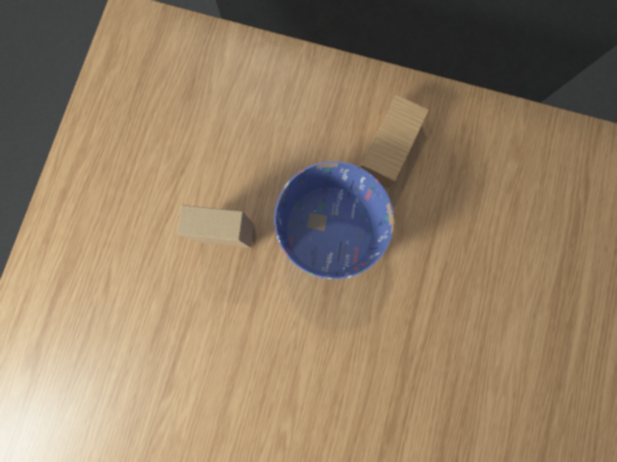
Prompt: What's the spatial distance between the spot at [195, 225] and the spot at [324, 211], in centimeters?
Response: 15.6

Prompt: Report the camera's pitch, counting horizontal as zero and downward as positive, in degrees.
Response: 82

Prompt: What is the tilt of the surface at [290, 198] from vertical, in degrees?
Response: 8

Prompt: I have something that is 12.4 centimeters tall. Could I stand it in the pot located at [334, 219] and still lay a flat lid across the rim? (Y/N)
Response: N

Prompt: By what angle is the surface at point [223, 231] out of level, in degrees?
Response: 0

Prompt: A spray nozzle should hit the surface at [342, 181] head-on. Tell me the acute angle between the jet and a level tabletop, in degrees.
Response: 10

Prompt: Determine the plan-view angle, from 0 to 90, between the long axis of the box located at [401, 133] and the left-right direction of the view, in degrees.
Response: 64

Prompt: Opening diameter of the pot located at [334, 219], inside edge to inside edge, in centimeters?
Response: 11.7

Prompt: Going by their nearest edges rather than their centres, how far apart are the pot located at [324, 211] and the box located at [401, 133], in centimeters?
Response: 2.0

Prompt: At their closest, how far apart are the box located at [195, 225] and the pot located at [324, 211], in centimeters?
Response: 3.0

